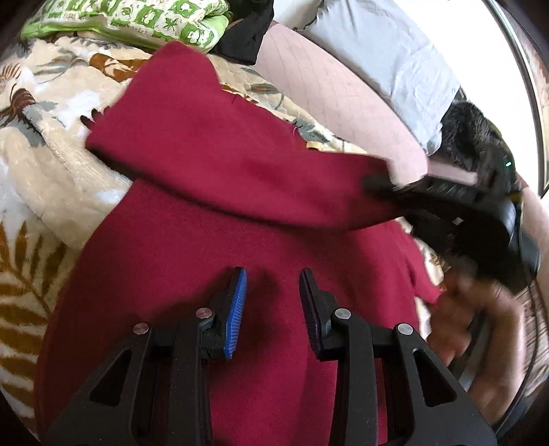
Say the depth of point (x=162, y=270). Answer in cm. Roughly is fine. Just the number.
10
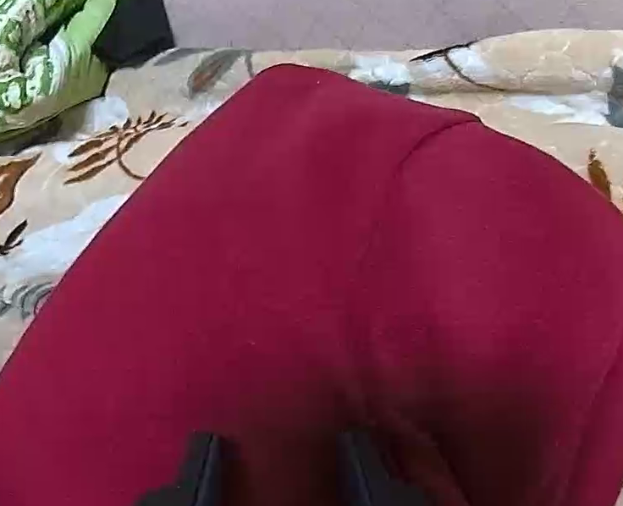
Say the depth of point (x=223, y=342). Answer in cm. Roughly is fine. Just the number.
13
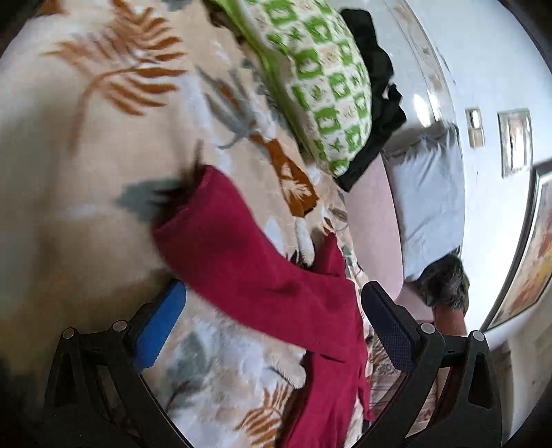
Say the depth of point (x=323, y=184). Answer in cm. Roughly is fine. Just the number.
48
